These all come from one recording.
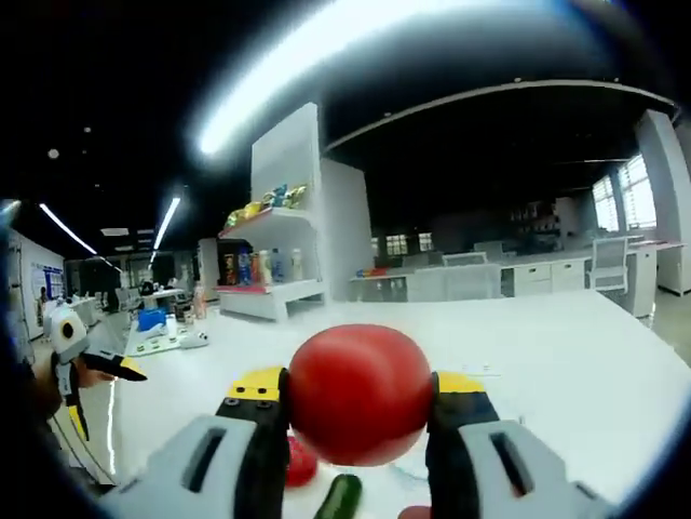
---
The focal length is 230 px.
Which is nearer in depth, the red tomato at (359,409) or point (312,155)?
the red tomato at (359,409)
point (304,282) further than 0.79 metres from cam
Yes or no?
yes
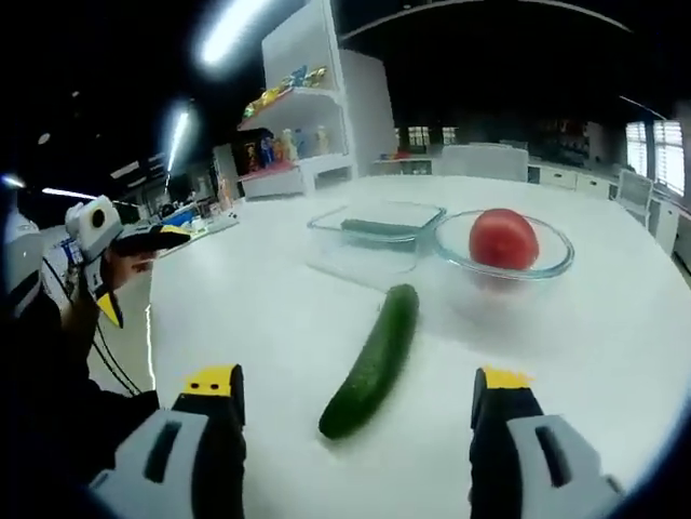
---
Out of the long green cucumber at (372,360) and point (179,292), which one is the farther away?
point (179,292)
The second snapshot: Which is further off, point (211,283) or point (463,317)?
point (211,283)
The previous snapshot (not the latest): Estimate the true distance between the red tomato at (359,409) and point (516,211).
about 3.89 metres
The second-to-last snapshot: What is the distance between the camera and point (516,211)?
about 2.89 metres
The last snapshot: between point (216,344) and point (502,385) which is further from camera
point (216,344)
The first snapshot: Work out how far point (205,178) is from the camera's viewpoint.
about 3.39 metres
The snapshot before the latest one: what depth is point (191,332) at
about 0.82 metres
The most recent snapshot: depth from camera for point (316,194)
about 1.03 metres
